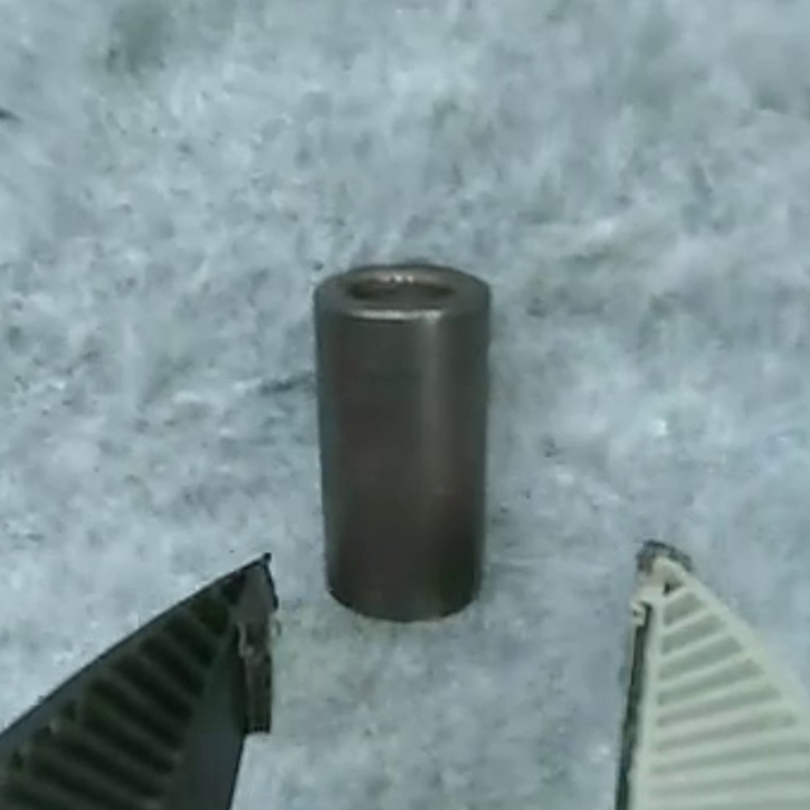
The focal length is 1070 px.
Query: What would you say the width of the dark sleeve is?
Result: 1.7 cm
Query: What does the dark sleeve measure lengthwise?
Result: 3.8 cm
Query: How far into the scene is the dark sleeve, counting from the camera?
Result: 10.7 cm
